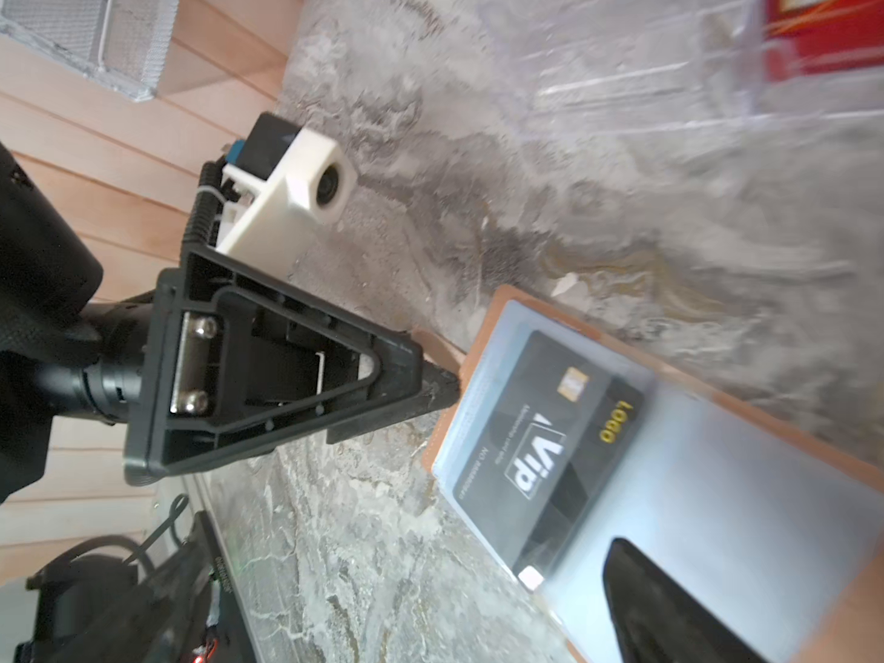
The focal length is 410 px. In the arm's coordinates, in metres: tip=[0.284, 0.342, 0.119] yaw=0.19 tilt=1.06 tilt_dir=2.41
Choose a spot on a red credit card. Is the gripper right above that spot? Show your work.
Red credit card: at (841, 22)
Going straight down, the gripper lands at: (571, 525)
Offset right in the image: about 0.101 m
Offset up in the image: about 0.134 m
Image right, in the arm's axes = (cos(yaw), sin(yaw)) = (cos(0.19), sin(0.19)) = (0.982, 0.189)
Image up, in the arm's axes = (-sin(yaw), cos(yaw)) = (-0.189, 0.982)
Move = offset right * image right + offset up * image up = 0.101 * (0.982, 0.189) + 0.134 * (-0.189, 0.982) = (0.074, 0.151) m
Goal = tip + move = (0.284, 0.342) + (0.074, 0.151) = (0.358, 0.493) m
Length of the move = sqrt(0.074^2 + 0.151^2) = 0.168 m
Lined up (within 0.02 m)? 0.168 >= 0.02, so no
